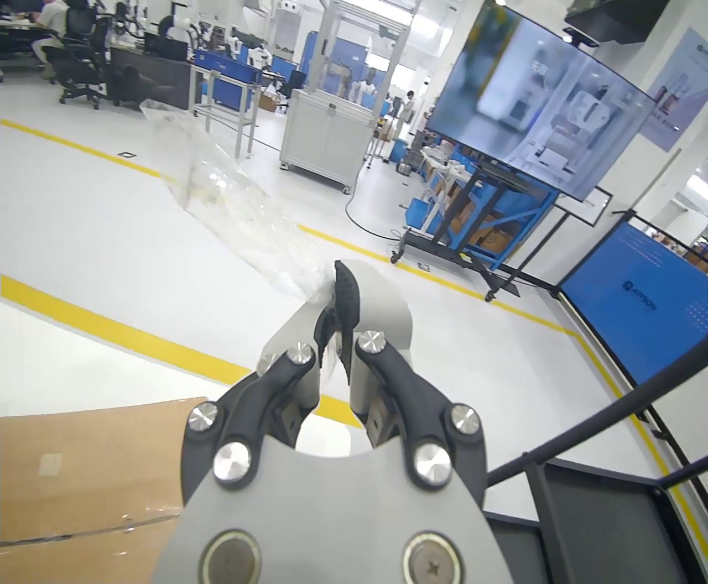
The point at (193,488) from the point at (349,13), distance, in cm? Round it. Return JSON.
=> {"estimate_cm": 367}
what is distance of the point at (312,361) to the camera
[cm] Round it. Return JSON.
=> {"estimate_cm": 8}
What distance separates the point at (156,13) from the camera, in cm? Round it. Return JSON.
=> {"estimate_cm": 264}
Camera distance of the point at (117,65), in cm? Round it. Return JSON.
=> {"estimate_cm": 270}
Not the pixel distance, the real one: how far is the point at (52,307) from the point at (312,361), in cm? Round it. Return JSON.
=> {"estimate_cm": 160}
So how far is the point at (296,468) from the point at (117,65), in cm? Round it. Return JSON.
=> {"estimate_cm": 442}
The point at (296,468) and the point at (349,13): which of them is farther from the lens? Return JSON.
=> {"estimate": "point at (349,13)"}
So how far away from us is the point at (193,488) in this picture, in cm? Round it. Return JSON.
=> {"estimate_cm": 6}
